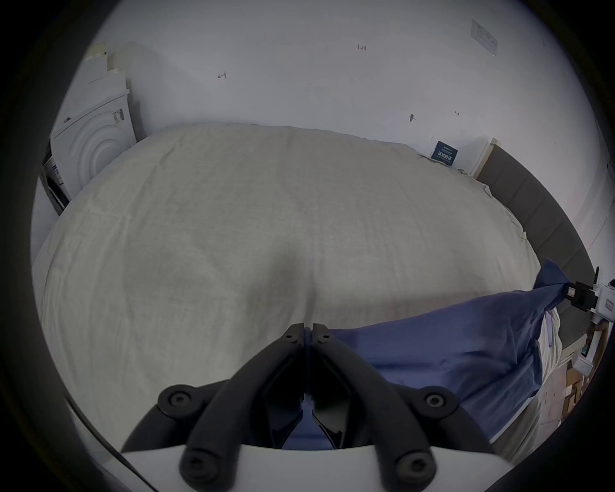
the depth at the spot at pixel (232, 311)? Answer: 8.0 inches
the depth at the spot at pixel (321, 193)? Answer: 14.5 inches
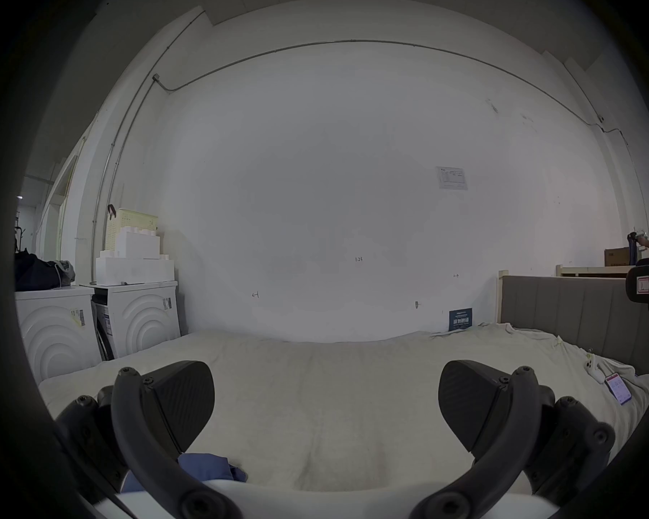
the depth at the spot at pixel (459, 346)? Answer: 30.3 inches
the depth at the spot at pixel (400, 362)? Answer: 28.8 inches
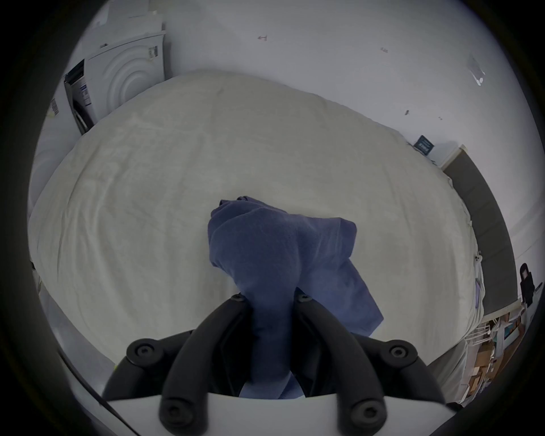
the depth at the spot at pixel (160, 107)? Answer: 13.5 inches
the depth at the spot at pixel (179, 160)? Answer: 10.2 inches
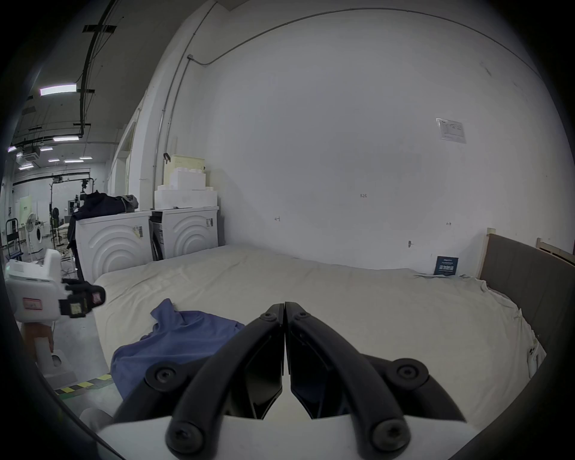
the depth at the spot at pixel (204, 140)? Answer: 65.9 inches
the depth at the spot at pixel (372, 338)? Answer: 15.8 inches
